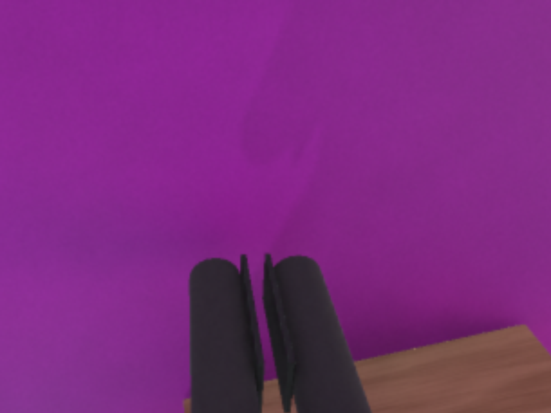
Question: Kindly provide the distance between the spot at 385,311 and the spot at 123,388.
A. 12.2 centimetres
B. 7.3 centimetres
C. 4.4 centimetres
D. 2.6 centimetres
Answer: B

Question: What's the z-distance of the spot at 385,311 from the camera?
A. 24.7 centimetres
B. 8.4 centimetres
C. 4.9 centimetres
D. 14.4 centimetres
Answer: D

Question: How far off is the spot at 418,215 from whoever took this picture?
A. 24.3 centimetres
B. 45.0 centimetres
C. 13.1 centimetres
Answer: C

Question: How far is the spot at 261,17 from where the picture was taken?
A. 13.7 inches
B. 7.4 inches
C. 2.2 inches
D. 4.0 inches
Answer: D

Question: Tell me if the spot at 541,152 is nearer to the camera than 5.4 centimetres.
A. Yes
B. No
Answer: B

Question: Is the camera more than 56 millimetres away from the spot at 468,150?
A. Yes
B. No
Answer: A

